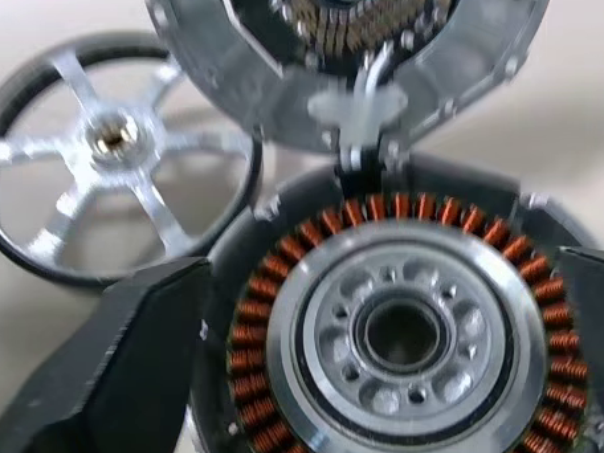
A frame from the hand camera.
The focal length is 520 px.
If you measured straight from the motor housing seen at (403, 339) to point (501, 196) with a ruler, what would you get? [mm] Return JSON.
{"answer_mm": 43}
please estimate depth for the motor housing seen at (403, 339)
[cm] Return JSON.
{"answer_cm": 12}
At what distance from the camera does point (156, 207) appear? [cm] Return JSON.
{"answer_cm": 15}
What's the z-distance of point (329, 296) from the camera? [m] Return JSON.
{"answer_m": 0.12}
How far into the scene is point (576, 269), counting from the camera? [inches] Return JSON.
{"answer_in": 4}
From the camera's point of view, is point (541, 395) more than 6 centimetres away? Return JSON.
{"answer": true}
